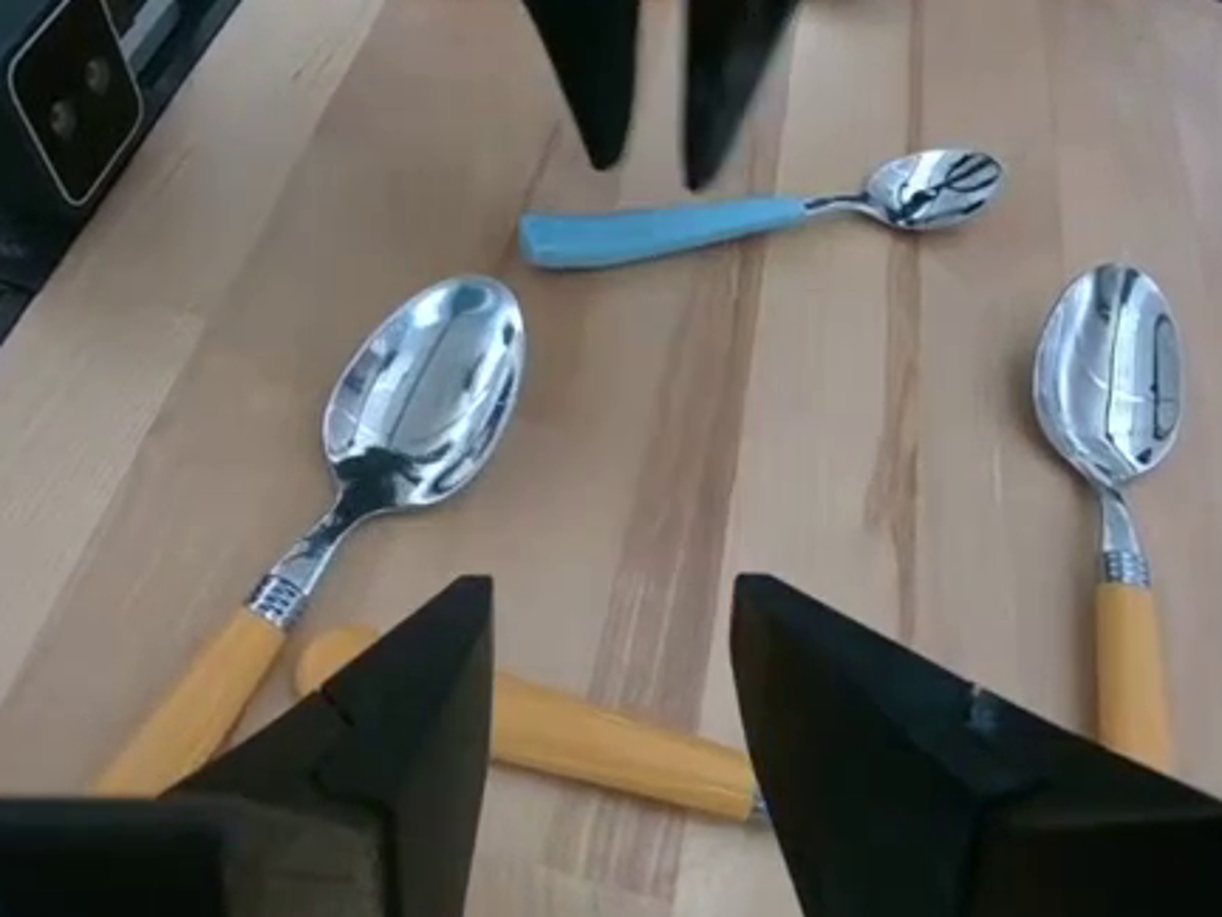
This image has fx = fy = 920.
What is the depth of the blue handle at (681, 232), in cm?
27.8
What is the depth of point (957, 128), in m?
0.30
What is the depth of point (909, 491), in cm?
22.9
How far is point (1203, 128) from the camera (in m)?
0.32
